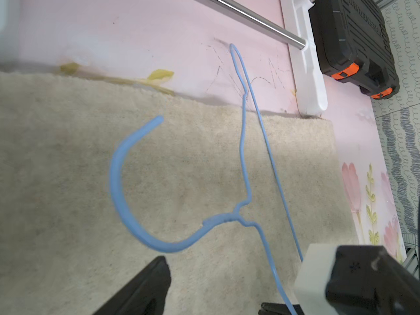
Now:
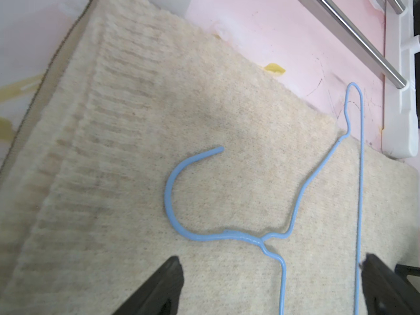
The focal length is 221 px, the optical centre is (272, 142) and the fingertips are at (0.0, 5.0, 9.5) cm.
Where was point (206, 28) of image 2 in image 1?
[54, 61]
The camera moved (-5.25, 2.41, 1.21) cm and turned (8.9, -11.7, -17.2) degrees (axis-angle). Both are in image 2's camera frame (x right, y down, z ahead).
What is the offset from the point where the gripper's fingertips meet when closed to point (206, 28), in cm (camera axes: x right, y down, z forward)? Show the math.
In image 1: (54, 61)
Lens distortion: small
With the camera's turn undone = (54, 61) rotated by (-8.9, 11.7, 17.2) degrees = (158, 63)
Shift in x = 158 - 206 = -48 px
Pixels from centre = 158 - 272 = -114 px
Depth = (focal length * move right - pixels from centre * move ahead) / shift = (221 * (-5.25) - (-114) * 1.21) / (-48) = (-1160.25 - (-137.94)) / (-48) = -1022.31 / (-48) = 21.3 cm
Right of the camera ~ -6.3 cm
Down from the camera ~ -10.3 cm
Offset = (right, down, depth) - fingertips = (-6.3, -10.3, 21.3) - (0.0, 5.0, 9.5) = (-6.3, -15.3, 11.8) cm
If I closed now, would that point be between the fingertips? no
